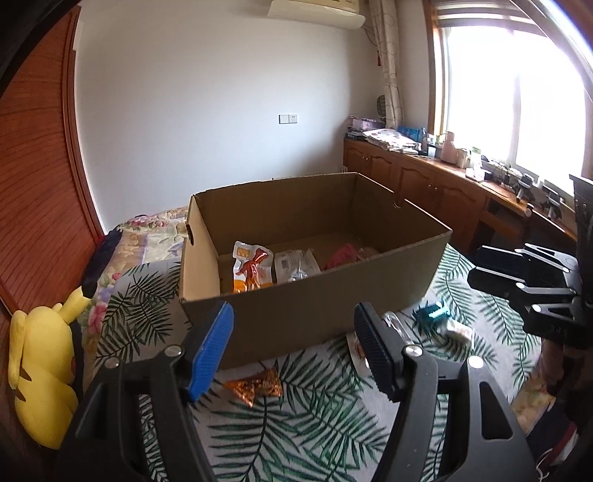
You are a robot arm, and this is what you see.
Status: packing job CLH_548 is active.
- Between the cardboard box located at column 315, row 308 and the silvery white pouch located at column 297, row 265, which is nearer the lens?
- the cardboard box
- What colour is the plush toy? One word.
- Yellow
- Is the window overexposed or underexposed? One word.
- Overexposed
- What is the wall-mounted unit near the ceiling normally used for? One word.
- Cooling
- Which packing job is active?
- The active packing job is CLH_548.
